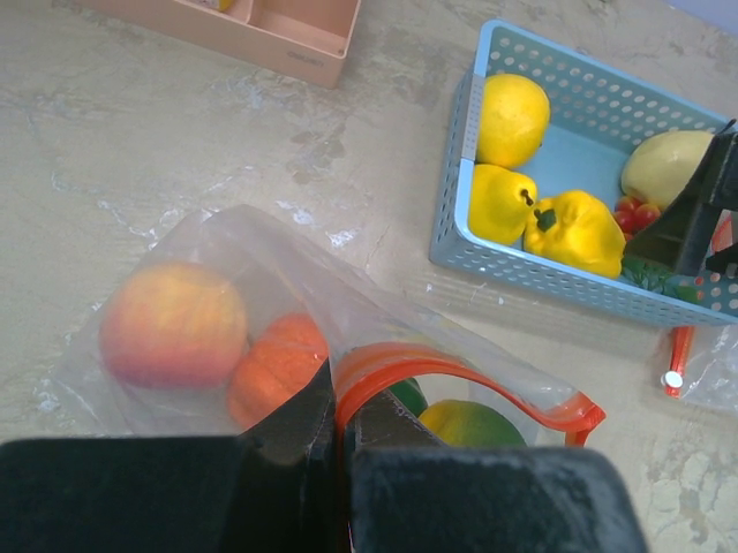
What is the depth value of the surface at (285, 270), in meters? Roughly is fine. The camera is 0.35 meters from the surface at (285, 270).
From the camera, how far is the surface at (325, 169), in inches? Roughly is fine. Close to 15 inches.
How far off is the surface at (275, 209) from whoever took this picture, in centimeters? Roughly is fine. The camera is 37 centimeters from the surface at (275, 209).
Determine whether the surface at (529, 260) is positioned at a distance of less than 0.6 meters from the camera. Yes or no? yes
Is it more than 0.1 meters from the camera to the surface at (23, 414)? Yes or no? yes
